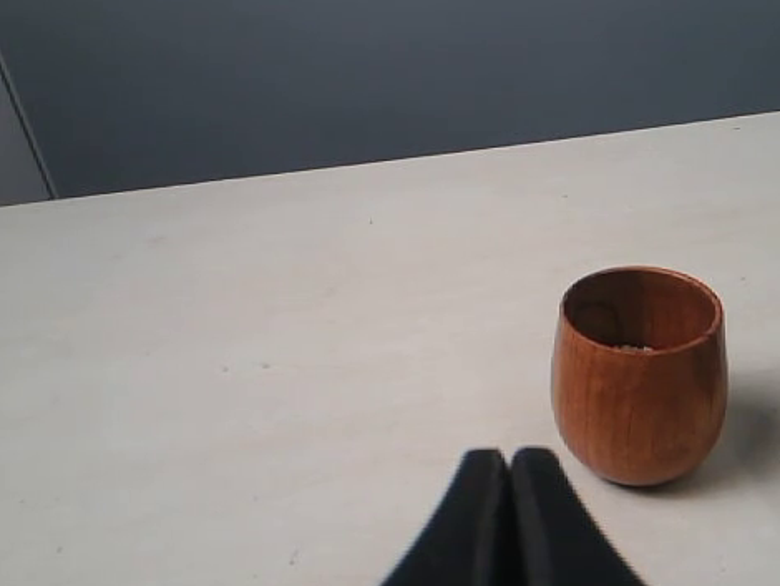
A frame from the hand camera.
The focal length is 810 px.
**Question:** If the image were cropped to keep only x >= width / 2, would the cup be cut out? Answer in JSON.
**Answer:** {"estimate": "no"}

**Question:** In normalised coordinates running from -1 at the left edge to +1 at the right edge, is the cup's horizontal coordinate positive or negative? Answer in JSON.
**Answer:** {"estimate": "positive"}

